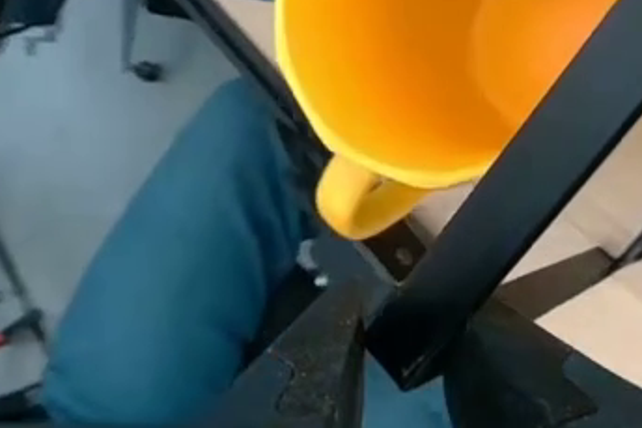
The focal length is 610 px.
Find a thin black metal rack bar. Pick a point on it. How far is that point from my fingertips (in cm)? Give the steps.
Where the fingertips would meet: pixel (412, 295), depth: about 10.9 cm
Thin black metal rack bar: pixel (575, 88), depth: about 7.8 cm
Ahead = object depth - fingertip depth = 7.8 - 10.9 = -3.1 cm
Right of the fingertips: about 1.8 cm
Down from the fingertips: about -3.2 cm
Distance = sqrt(ahead^2 + right^2 + down^2) = sqrt((-3.1)^2 + 1.8^2 + (-3.2)^2) = 4.8 cm
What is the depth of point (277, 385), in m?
0.065
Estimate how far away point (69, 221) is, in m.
1.766
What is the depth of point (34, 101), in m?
1.846
